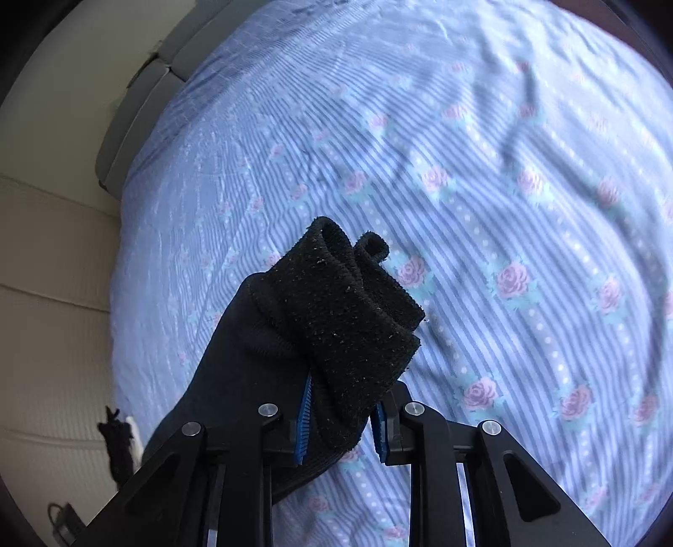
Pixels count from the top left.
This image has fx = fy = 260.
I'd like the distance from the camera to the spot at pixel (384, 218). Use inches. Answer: 6.9 in
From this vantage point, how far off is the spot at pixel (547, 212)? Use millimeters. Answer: 116 mm
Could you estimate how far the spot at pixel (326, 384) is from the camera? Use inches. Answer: 3.5 in
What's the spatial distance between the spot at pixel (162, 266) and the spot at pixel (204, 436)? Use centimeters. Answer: 44.7 cm
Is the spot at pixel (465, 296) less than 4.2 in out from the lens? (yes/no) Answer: no
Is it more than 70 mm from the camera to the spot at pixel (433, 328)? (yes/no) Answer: yes
